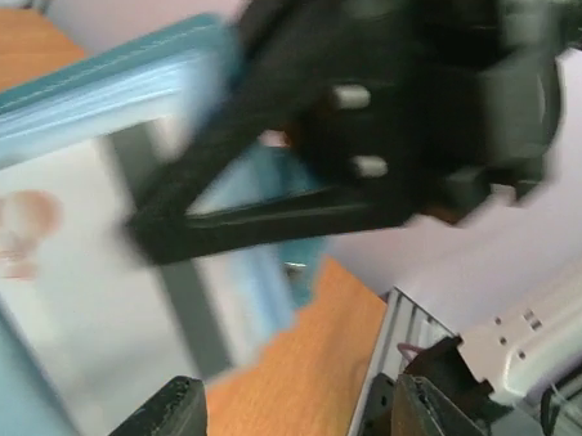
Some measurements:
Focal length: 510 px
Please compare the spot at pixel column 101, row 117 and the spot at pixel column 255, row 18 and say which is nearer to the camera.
The closer one is the spot at pixel column 101, row 117.
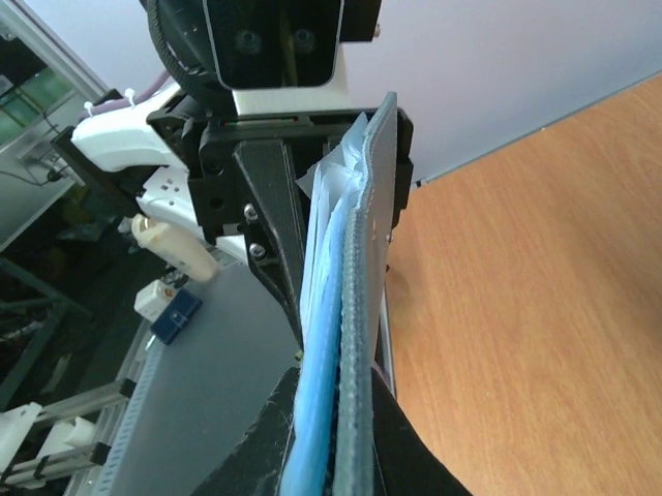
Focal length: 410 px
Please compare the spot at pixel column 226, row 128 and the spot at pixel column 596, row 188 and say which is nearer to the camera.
The closer one is the spot at pixel column 226, row 128.
